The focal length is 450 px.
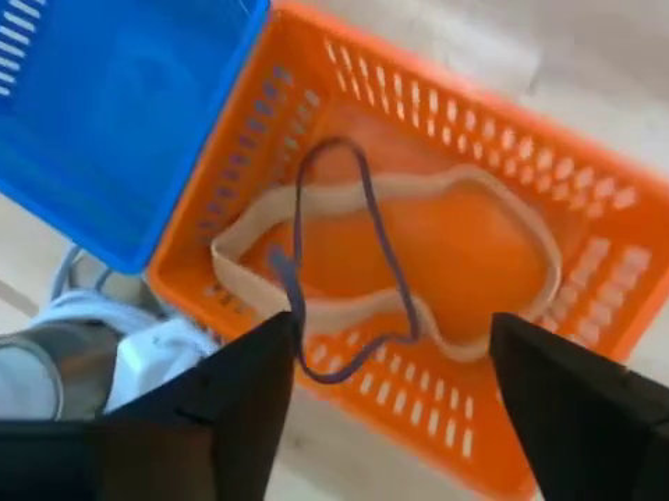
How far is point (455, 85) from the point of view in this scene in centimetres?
13.8

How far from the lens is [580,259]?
0.581ft

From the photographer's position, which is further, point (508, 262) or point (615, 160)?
point (508, 262)

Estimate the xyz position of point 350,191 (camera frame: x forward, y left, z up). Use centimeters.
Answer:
(20.2, -0.7, 2.6)

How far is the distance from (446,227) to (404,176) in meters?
0.029

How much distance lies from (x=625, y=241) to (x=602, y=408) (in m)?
0.111

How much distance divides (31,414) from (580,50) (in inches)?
9.53

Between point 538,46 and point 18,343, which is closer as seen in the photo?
point 18,343

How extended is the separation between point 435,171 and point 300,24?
3.19 inches

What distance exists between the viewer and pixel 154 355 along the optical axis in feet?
0.494

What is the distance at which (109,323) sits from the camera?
0.184 meters

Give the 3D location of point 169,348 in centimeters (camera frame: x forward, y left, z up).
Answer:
(15.2, 5.5, -3.3)

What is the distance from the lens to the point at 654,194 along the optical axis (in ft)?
0.421

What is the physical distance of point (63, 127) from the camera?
9.31 inches

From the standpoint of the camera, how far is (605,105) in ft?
0.590

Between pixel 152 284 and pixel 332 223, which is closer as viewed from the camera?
pixel 152 284

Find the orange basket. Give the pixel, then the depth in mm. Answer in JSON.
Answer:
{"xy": [574, 266], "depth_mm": 178}

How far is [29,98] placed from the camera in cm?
23.9
